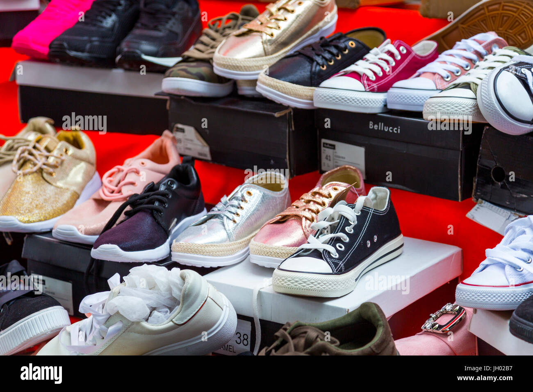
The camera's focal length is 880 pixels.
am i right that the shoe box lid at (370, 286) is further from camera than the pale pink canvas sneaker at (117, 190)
No.
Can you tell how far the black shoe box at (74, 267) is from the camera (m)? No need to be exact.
About 1.30 m.
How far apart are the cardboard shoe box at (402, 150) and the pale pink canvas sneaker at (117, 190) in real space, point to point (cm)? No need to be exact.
About 45 cm.
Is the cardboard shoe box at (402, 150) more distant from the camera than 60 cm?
Yes.
